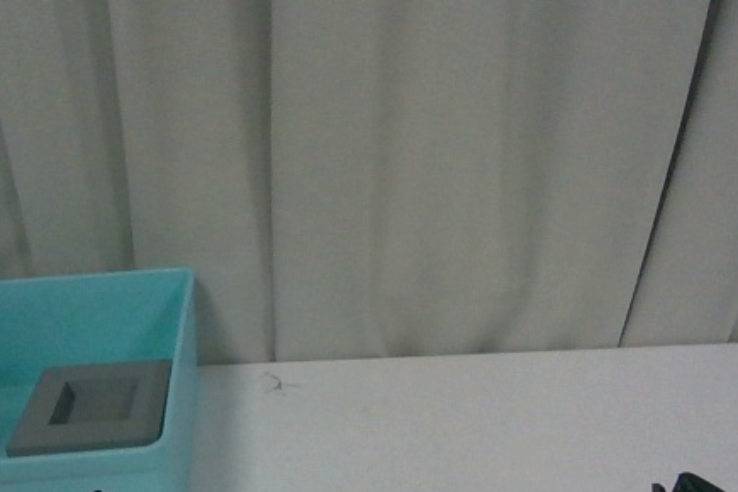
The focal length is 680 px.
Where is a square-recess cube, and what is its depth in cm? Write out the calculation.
Location: (94, 406)
Edge pixels: (23, 412), (165, 401)
Span in the image = sqrt((165 - 23)^2 + (412 - 401)^2) = 142 px
True span ≈ 9.0 cm
Distance = focal length * true span / span in the image = 680 * 9.0 / 142 = 43.1 cm
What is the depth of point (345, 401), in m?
0.57
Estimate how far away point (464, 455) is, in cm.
50.9
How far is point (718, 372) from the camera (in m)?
0.59
